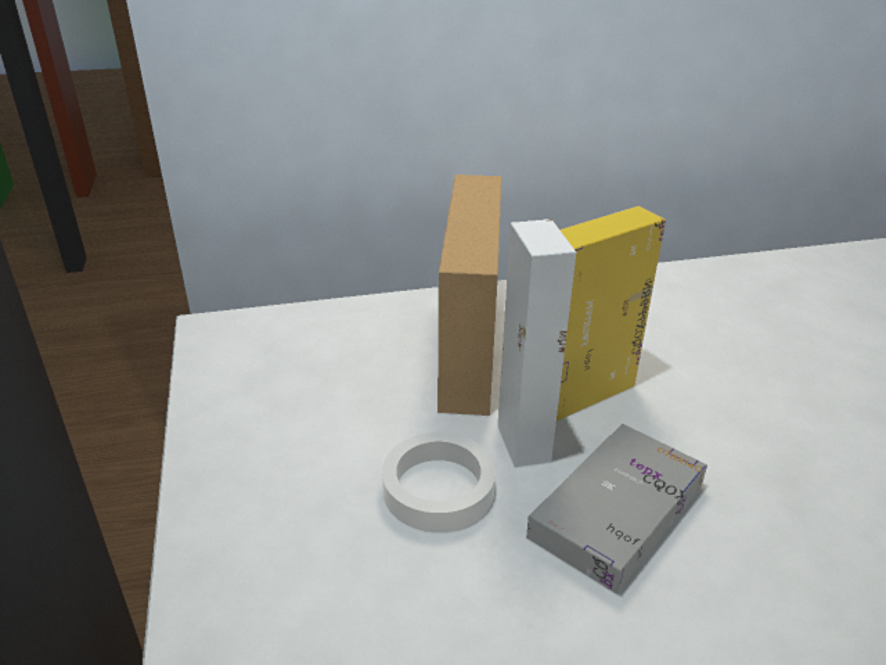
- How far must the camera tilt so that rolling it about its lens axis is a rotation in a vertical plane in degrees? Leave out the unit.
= 34
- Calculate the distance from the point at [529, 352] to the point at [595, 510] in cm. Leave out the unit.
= 14.3
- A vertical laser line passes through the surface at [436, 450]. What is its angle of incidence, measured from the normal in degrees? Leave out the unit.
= 90
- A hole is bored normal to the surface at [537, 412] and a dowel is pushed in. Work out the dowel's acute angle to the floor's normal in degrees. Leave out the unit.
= 90
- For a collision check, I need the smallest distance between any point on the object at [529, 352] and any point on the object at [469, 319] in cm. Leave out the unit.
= 1.7
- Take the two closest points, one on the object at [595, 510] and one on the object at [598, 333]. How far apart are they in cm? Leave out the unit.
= 5.9
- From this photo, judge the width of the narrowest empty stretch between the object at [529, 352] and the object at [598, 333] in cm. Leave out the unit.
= 1.5
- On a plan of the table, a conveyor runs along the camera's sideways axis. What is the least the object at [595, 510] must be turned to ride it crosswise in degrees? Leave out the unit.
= 40
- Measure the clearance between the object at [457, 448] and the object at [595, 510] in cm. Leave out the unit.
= 4.3
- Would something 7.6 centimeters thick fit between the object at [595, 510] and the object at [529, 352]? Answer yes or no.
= no
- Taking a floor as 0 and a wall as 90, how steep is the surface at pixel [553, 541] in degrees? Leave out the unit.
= 89
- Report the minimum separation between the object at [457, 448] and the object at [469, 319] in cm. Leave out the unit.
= 5.6
